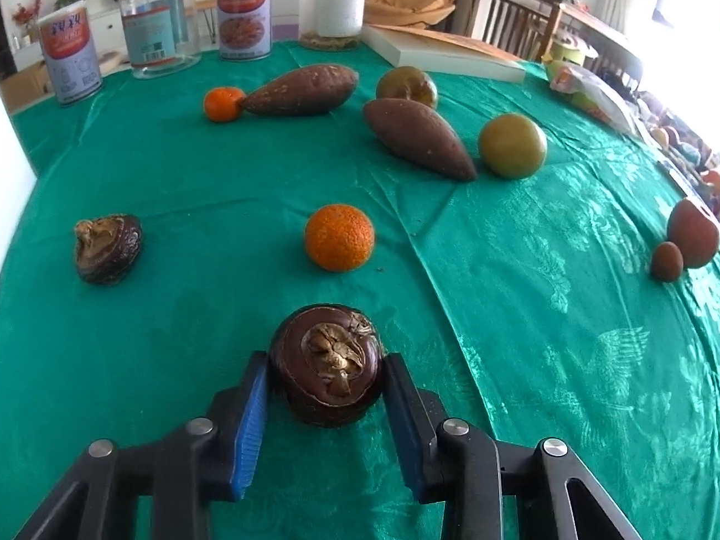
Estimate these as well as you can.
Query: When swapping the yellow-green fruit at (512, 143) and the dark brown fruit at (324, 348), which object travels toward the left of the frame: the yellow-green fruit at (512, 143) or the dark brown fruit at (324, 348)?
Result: the yellow-green fruit
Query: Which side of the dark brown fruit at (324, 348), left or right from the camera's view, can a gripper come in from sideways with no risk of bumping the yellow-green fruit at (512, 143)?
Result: left
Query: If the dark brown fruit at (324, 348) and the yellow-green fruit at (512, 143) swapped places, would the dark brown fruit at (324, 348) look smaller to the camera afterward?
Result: yes
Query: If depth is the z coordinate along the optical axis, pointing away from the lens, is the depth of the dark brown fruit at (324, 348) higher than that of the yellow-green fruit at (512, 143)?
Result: no
